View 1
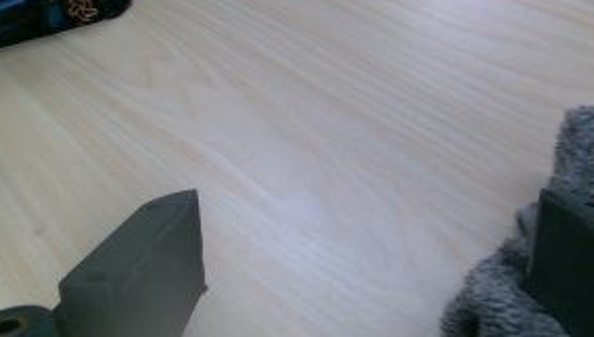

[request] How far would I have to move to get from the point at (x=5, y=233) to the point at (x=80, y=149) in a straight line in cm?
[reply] ~5.2 cm
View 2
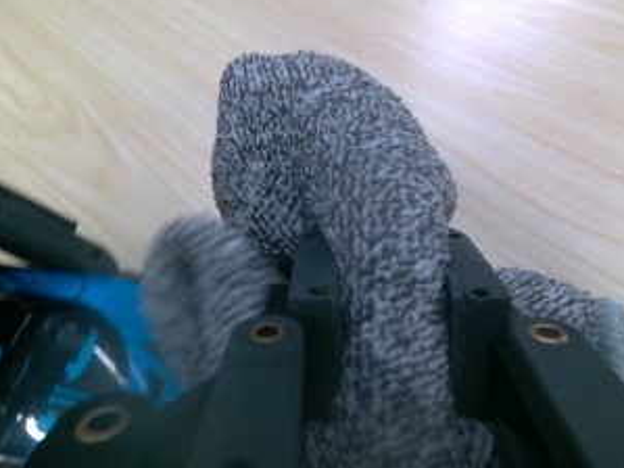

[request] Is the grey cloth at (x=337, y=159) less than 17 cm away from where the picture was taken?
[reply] Yep
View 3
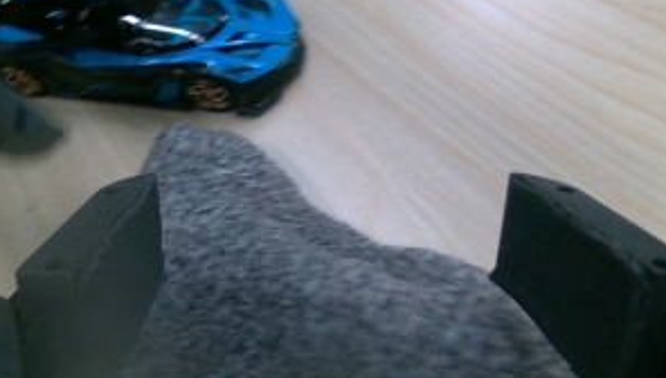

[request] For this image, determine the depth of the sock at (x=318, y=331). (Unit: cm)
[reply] ~11.7 cm
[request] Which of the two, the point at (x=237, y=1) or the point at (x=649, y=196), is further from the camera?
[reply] The point at (x=237, y=1)
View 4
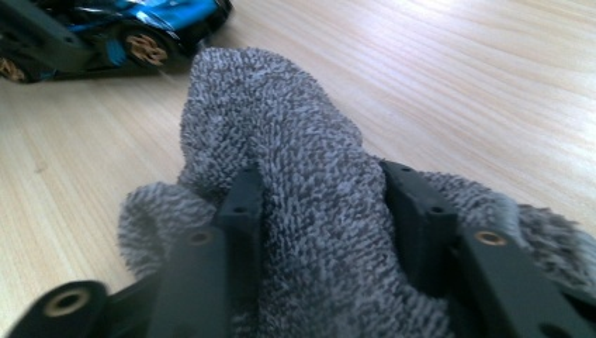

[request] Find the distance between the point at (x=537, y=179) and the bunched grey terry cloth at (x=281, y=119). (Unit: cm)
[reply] ~10.3 cm
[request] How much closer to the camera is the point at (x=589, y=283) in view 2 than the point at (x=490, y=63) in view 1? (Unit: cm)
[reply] 4.5 cm
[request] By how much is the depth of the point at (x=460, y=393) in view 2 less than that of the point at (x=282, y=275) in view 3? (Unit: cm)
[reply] 6.0 cm
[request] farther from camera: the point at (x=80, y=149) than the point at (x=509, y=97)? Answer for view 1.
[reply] Yep
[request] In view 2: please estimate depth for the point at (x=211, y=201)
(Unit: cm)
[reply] ~22.9 cm
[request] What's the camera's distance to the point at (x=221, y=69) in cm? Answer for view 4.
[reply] ~10.9 cm
